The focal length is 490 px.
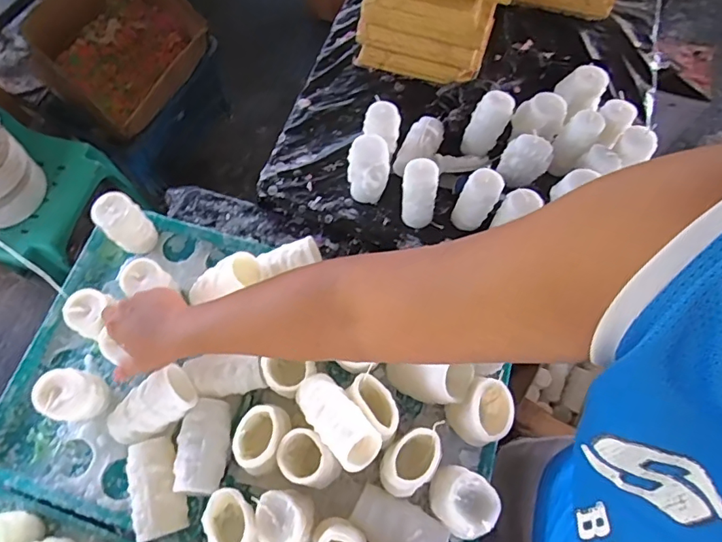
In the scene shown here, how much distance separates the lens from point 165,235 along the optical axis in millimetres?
798

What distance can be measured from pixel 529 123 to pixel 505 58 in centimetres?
23.0

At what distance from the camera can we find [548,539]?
1.824 ft

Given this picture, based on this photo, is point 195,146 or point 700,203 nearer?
point 700,203

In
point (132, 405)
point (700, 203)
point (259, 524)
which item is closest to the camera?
point (700, 203)

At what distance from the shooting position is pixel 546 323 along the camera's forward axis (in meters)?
0.287

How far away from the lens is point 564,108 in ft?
2.547

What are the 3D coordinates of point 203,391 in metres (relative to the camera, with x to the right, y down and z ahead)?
(-0.220, 0.167, 0.670)

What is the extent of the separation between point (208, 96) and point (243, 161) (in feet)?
0.760

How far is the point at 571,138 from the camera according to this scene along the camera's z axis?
0.769m

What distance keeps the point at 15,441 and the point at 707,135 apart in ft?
7.249

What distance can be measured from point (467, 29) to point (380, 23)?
5.63 inches

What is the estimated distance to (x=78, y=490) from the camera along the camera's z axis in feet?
2.130

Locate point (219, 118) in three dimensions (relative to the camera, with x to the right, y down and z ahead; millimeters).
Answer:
(-473, -510, 1610)

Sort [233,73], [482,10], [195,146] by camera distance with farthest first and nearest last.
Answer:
[233,73]
[195,146]
[482,10]

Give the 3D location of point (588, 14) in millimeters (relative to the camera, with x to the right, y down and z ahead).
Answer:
(446, -506, 993)

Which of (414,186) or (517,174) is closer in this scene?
(414,186)

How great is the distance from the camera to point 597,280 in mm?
257

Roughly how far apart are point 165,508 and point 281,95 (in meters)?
1.613

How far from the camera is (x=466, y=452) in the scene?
2.263ft

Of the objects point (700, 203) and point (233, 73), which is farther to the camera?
point (233, 73)

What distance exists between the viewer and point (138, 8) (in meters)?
1.465

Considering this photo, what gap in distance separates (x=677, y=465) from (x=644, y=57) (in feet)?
3.000
